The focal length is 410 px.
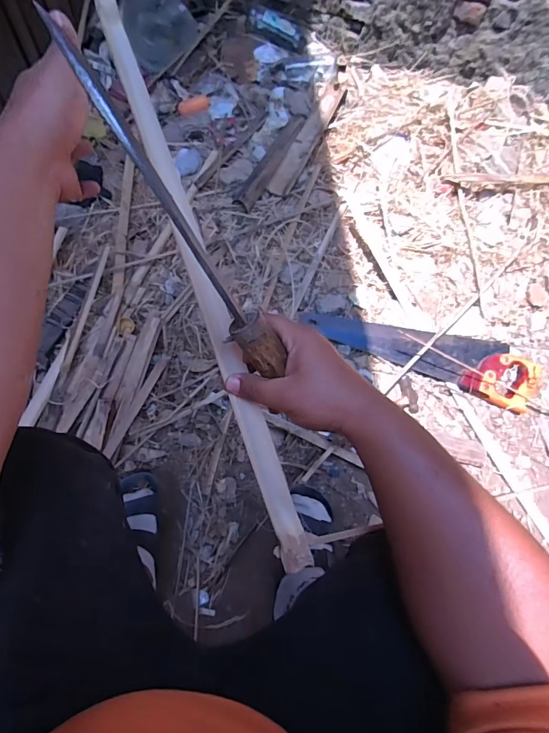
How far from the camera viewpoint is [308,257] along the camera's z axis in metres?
0.944

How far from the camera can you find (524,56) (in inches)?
43.98

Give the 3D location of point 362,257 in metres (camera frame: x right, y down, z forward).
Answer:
(0.195, -0.240, 0.954)

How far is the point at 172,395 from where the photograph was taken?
836 mm

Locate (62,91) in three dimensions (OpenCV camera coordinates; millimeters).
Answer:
(-153, -197, 307)

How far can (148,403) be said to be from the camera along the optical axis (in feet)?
2.624

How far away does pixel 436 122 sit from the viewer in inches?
43.24

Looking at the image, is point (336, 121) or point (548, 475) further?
point (336, 121)

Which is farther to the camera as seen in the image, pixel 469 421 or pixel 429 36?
pixel 429 36

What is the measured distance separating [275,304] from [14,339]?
2.219 feet

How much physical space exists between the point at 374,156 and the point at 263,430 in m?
0.944

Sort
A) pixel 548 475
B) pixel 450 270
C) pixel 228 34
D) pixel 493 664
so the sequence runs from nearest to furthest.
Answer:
1. pixel 493 664
2. pixel 548 475
3. pixel 450 270
4. pixel 228 34

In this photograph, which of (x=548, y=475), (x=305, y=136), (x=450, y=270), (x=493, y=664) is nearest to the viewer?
(x=493, y=664)

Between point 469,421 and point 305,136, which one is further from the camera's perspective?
point 305,136

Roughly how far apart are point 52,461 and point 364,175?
96.4cm

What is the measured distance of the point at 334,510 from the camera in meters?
0.772

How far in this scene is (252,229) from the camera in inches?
37.86

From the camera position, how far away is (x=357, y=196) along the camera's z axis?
1.009 metres

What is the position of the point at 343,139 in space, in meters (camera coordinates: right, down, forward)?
(0.171, -0.564, 1.084)

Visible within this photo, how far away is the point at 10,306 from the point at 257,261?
0.706m

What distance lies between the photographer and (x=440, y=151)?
3.492 ft

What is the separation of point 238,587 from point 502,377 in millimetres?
686

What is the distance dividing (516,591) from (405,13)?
1331 mm
